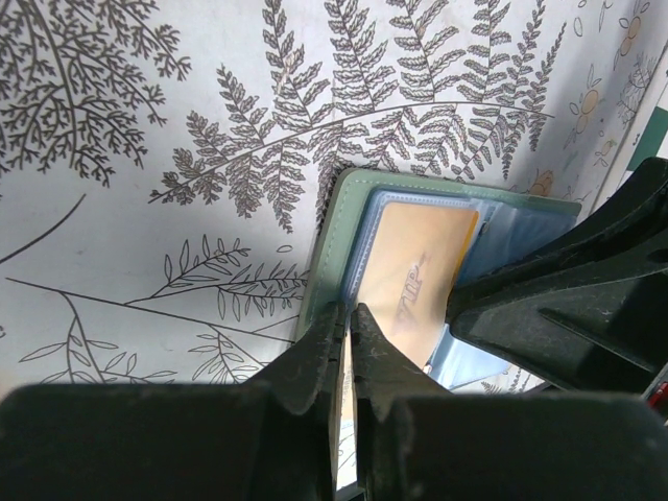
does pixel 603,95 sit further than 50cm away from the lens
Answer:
No
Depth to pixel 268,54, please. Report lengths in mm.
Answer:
104
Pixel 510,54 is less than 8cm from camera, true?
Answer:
No
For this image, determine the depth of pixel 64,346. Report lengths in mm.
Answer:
106
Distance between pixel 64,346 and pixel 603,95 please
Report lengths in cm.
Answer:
23.3
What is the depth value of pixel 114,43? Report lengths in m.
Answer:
0.086
